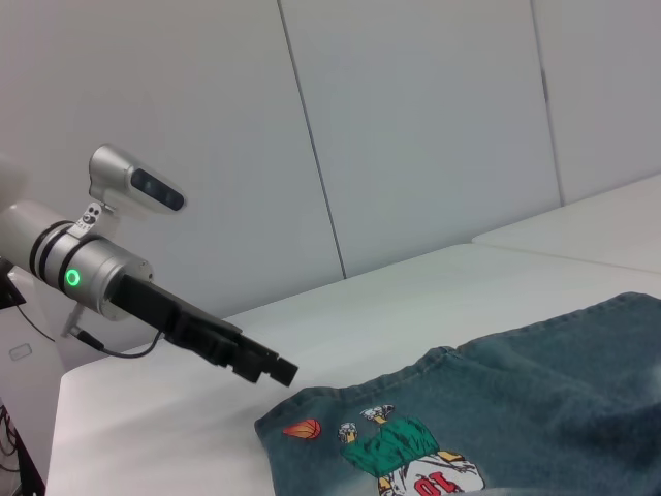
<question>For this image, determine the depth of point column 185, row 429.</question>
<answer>Approx. 53.0 cm</answer>
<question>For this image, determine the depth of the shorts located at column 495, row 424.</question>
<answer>Approx. 40.0 cm</answer>
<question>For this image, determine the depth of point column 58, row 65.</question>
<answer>Approx. 75.9 cm</answer>
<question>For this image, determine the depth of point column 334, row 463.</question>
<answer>Approx. 40.3 cm</answer>
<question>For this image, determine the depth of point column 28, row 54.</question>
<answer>Approx. 74.7 cm</answer>
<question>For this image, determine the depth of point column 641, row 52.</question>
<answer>Approx. 102.9 cm</answer>
